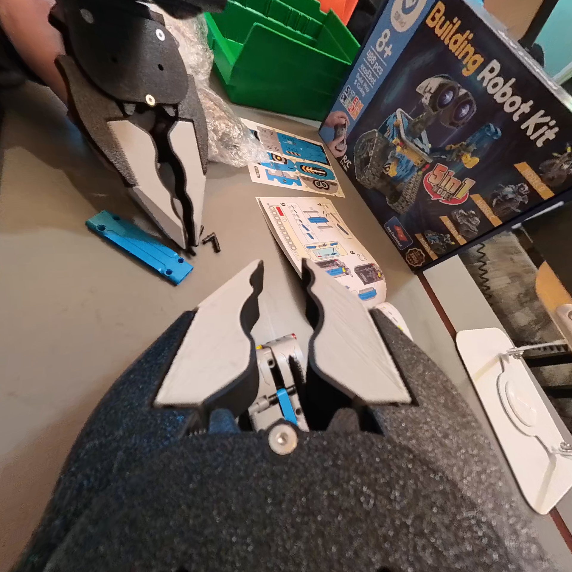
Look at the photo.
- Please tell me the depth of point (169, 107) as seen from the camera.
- Approx. 18 cm.
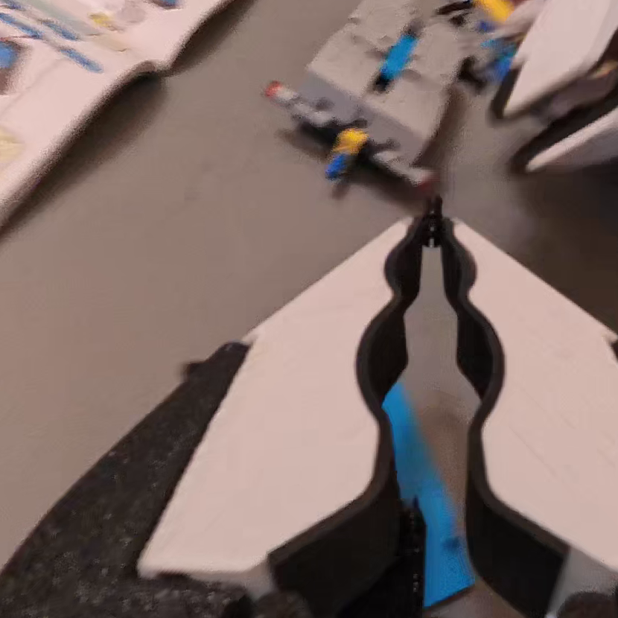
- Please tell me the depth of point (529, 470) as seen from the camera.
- Approx. 7 cm.
